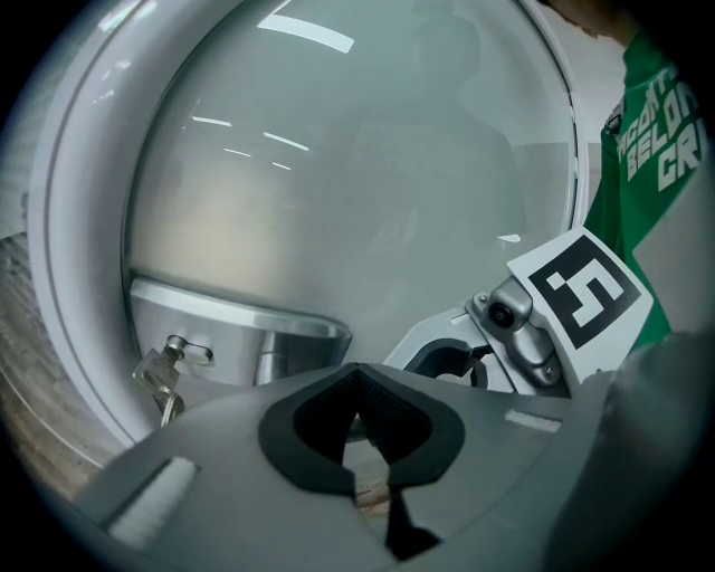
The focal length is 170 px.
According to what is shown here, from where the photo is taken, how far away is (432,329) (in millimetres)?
116

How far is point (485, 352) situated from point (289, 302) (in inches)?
5.77

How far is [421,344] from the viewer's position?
0.365ft

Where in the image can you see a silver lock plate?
(240, 341)

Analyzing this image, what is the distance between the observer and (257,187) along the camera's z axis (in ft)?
0.28

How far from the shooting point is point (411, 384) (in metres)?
0.07

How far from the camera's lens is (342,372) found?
0.10 meters

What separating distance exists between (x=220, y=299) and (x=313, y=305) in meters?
0.07

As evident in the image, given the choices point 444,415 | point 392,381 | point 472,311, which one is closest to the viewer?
point 444,415

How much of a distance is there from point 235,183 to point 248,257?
4.8 centimetres

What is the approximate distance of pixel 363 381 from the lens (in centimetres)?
9.3

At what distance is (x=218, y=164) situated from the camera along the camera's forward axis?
0.234ft

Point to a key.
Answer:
[165, 374]

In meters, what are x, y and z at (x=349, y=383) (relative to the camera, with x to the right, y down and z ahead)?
(-0.005, 0.061, 0.094)

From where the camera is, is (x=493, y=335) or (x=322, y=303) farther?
(x=322, y=303)

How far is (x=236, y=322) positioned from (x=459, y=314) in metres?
0.16

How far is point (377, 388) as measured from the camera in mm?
81

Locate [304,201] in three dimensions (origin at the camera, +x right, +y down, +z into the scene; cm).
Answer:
(-3.4, -5.3, 10.0)

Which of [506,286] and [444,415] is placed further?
[506,286]
